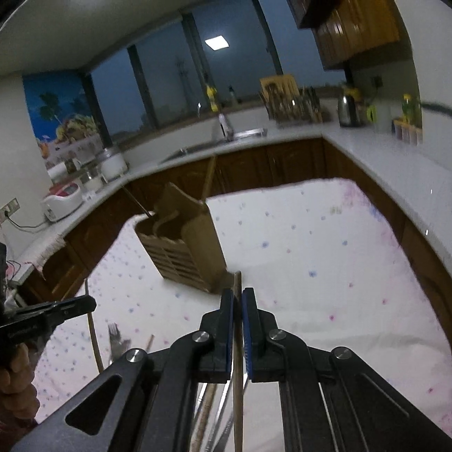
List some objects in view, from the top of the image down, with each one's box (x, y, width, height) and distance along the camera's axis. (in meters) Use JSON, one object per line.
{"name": "wall socket", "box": [371, 75, 12, 14], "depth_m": 0.958}
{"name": "electric kettle", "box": [338, 90, 24, 37], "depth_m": 1.019}
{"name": "silver faucet", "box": [218, 113, 16, 29], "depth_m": 1.587}
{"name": "metal sink", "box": [160, 128, 107, 35], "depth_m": 1.448}
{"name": "wooden cabinet", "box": [267, 139, 59, 47], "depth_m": 1.264}
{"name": "wooden cabinet", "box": [324, 142, 82, 100], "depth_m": 0.947}
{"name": "wooden cabinet", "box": [216, 147, 58, 46], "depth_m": 1.345}
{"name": "brown utensil holder basket", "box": [135, 158, 91, 134], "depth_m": 0.390}
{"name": "wooden cabinet", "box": [169, 159, 54, 40], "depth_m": 1.427}
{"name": "white rice cooker", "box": [41, 182, 42, 40], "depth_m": 1.081}
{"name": "wooden cabinet", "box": [65, 205, 51, 67], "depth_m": 1.135}
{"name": "silver fork", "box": [108, 323, 23, 42], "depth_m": 0.313}

